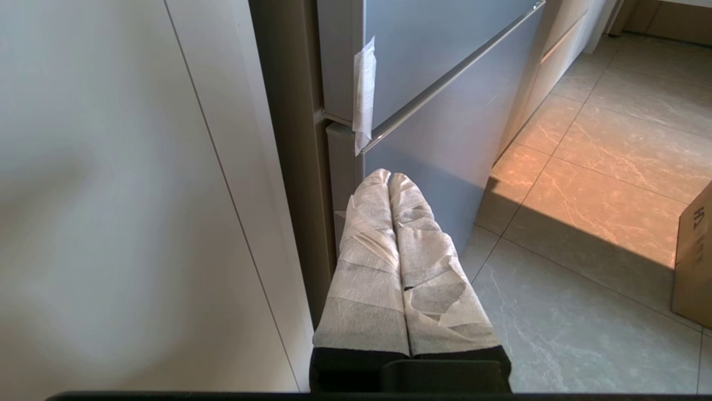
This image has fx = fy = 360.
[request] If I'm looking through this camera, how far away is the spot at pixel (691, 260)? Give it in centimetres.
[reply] ~107.5 centimetres
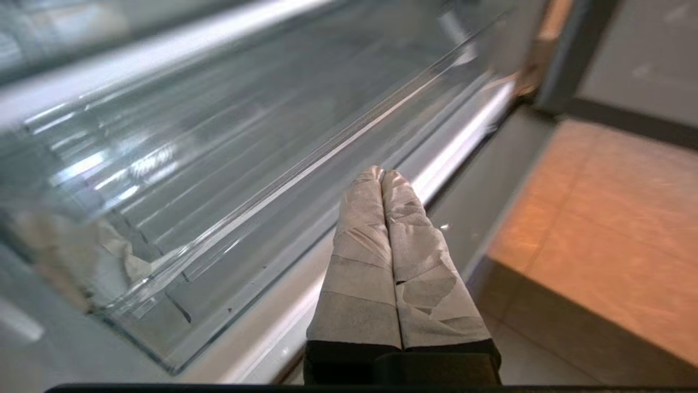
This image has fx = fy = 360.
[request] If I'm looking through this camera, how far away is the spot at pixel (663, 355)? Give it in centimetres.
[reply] ~93.6 centimetres
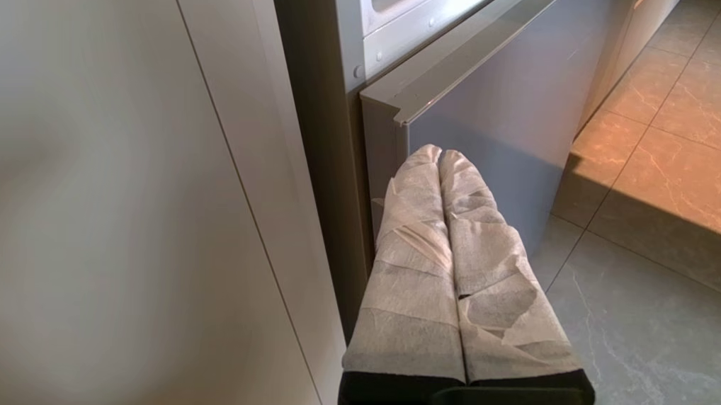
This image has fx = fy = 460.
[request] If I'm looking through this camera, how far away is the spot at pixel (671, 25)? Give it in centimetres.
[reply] ~190.9 centimetres
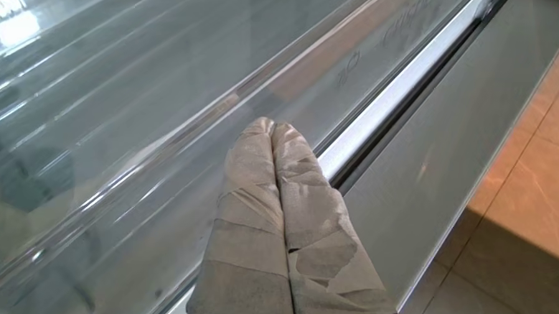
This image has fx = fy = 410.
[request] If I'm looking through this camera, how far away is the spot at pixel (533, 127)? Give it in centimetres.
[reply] ~131.8 centimetres
